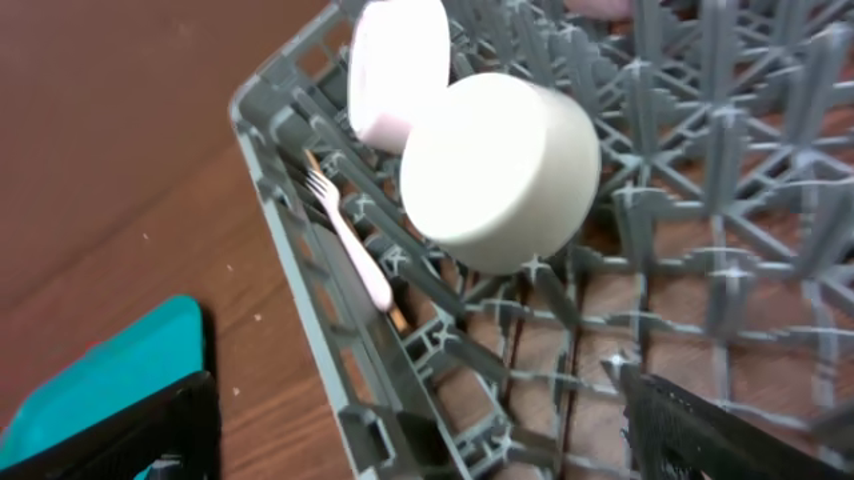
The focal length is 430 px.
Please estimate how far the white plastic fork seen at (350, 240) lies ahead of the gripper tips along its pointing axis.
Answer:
9.0 in ahead.
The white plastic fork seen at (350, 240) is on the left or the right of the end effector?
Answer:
left
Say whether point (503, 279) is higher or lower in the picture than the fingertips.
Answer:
Point (503, 279) is higher in the picture.
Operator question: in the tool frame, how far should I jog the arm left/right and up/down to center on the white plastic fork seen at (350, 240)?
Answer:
The gripper should go 2.3 in to the left and 2.7 in down.
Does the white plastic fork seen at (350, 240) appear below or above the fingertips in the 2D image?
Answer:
In the 2D image, the white plastic fork seen at (350, 240) is above the fingertips.
